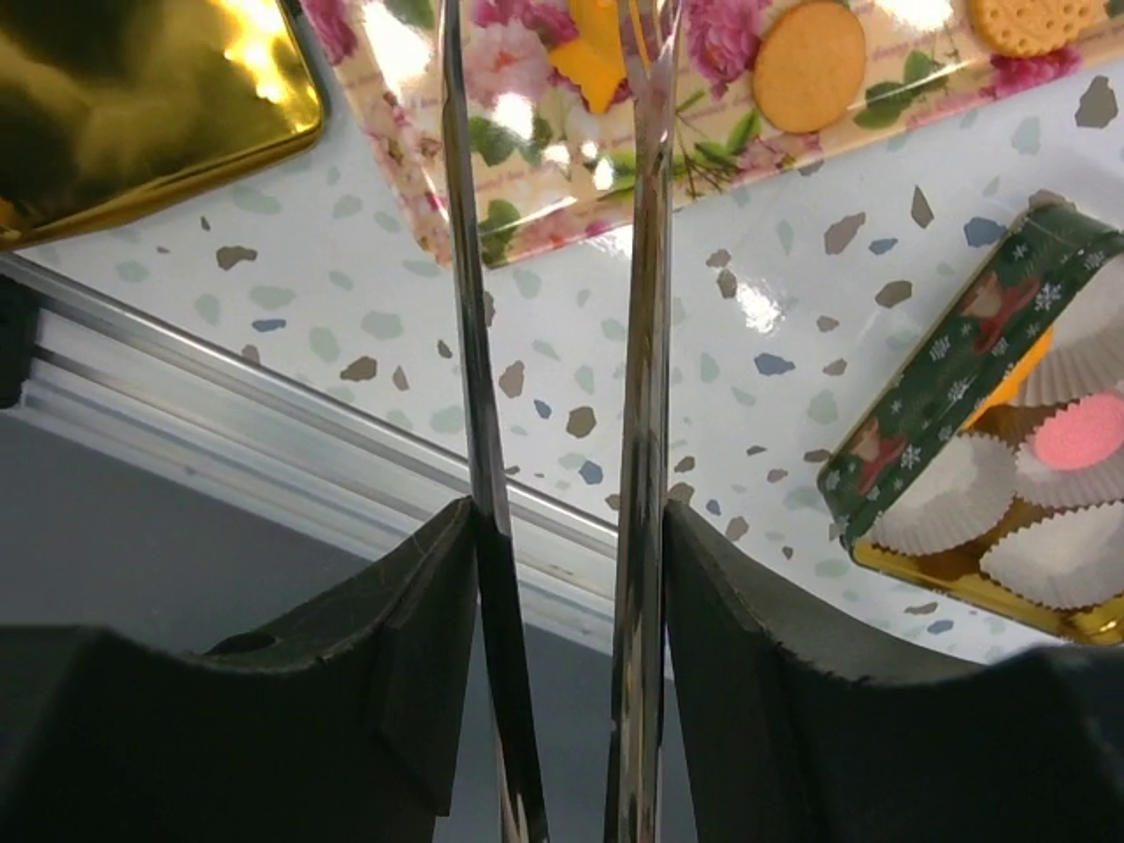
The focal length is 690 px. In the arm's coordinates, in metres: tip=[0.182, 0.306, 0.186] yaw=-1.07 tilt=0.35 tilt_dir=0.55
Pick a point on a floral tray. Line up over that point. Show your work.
Floral tray: at (555, 165)
Going straight down, the gripper lands at: (582, 268)
Gap right in the image ≈ -0.010 m
Gap up in the image ≈ 0.043 m
Image right, in the arm's axes = (cos(yaw), sin(yaw)) = (cos(-1.07), sin(-1.07)) = (0.480, -0.877)
Image up, in the arm's axes = (-sin(yaw), cos(yaw)) = (0.877, 0.480)
Move = gap right × image right + gap up × image up = -0.010 × (0.480, -0.877) + 0.043 × (0.877, 0.480) = (0.033, 0.029) m
New position = tip + move = (0.182, 0.306) + (0.033, 0.029) = (0.215, 0.335) m
Length of the move = √(0.033² + 0.029²) = 0.044 m
Already lined up (within 0.02 m)? 0.044 ≥ 0.02, so no
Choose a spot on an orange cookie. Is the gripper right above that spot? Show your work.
Orange cookie: at (810, 69)
Going straight down, the gripper lands at: (582, 268)
Gap right in the image ≈ 0.084 m
Gap up in the image ≈ 0.078 m
Image right, in the arm's axes = (cos(yaw), sin(yaw)) = (cos(-1.07), sin(-1.07)) = (0.480, -0.877)
Image up, in the arm's axes = (-sin(yaw), cos(yaw)) = (0.877, 0.480)
Move = gap right × image right + gap up × image up = 0.084 × (0.480, -0.877) + 0.078 × (0.877, 0.480) = (0.109, -0.036) m
New position = tip + move = (0.182, 0.306) + (0.109, -0.036) = (0.291, 0.270) m
Length of the move = √(0.109² + (-0.036)²) = 0.115 m
Lined up (within 0.02 m)? 0.115 ≥ 0.02, so no
